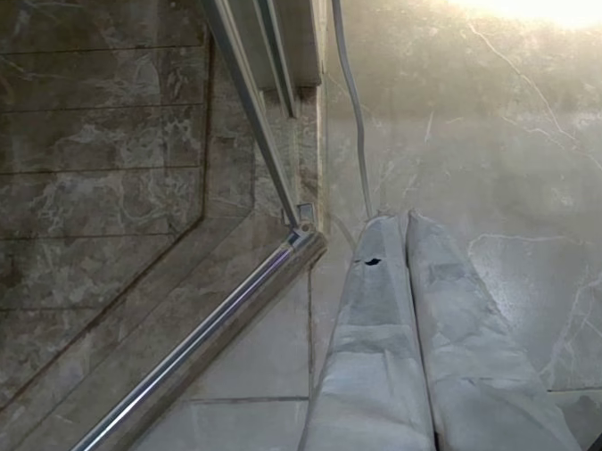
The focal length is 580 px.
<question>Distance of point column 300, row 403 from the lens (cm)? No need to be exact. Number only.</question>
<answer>51</answer>
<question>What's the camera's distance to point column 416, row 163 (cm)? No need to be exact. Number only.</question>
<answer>57</answer>
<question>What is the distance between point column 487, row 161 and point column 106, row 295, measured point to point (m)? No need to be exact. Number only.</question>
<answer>0.38</answer>
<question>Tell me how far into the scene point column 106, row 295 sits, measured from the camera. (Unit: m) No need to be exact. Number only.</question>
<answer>0.54</answer>
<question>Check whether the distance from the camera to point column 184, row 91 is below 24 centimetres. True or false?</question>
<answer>False</answer>
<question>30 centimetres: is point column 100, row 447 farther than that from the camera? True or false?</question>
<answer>True</answer>
